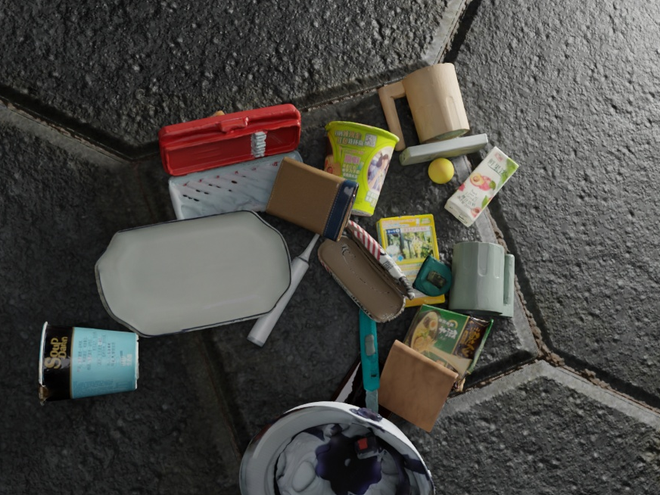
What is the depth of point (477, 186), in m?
1.076
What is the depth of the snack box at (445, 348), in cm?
103.3
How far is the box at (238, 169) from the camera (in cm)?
98.9
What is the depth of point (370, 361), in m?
1.012
